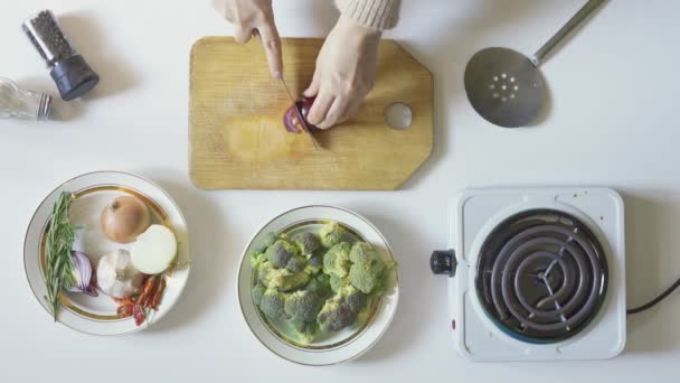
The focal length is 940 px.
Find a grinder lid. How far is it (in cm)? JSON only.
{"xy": [74, 77], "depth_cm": 119.6}
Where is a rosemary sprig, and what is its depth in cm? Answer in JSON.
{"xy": [58, 252], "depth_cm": 119.1}
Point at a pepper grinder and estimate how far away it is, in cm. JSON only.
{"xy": [59, 56], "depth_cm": 120.4}
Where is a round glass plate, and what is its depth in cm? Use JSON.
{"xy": [100, 245], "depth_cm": 122.6}
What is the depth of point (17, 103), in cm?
120.7
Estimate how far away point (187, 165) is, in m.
1.24
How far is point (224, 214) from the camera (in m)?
1.24
